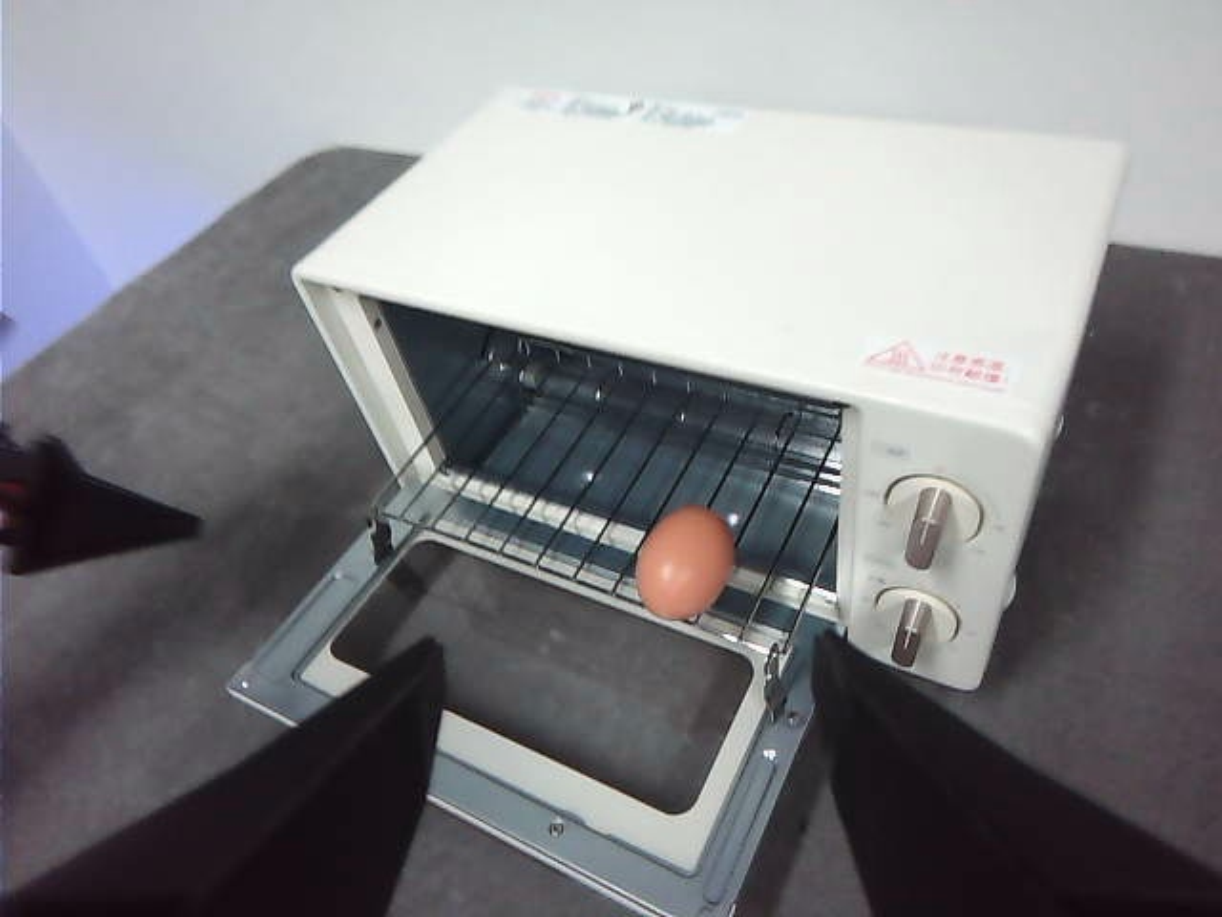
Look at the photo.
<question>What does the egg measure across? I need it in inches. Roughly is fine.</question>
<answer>2 inches</answer>
